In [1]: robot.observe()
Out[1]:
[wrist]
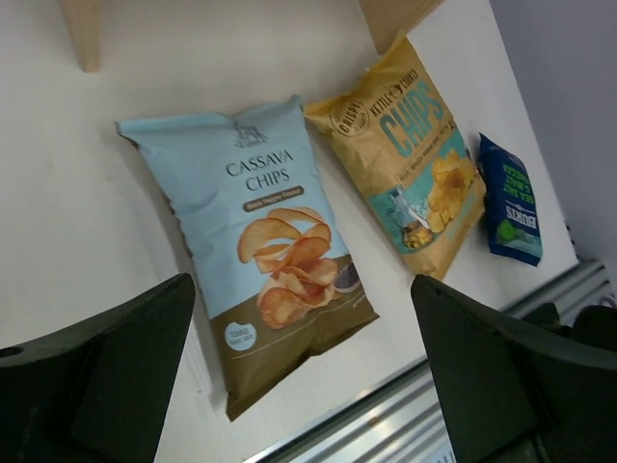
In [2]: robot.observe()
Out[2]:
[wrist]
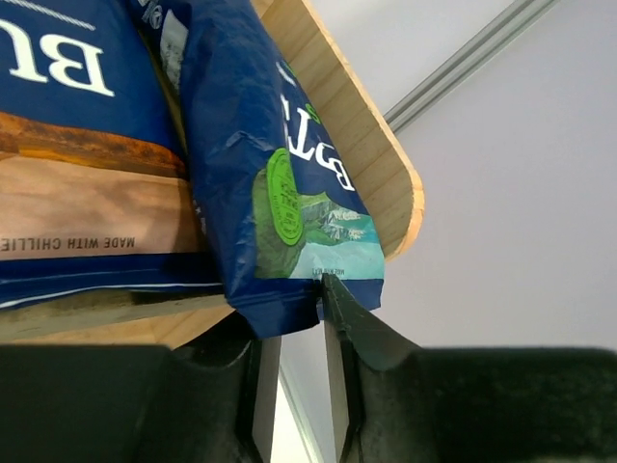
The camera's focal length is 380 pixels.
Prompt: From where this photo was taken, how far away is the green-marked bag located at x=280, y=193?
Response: 107 mm.

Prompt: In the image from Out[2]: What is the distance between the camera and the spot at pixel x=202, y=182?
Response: 100 mm.

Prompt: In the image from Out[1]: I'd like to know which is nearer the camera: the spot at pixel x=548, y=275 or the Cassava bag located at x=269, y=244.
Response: The Cassava bag located at x=269, y=244.

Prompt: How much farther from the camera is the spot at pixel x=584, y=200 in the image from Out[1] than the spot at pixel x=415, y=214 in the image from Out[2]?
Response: 540 mm.

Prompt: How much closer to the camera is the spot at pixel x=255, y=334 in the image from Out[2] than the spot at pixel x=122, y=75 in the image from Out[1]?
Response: 275 mm.

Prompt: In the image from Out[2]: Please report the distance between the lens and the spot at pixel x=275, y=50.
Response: 132 mm.

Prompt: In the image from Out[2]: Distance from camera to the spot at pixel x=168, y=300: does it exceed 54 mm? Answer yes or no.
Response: Yes.

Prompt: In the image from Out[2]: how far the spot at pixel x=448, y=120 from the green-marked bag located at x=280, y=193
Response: 578 mm.

